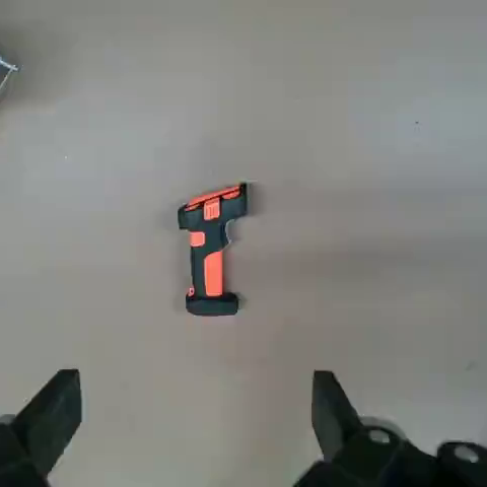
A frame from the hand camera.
The black-and-orange scanner sits 400 mm from the gripper's fingertips.
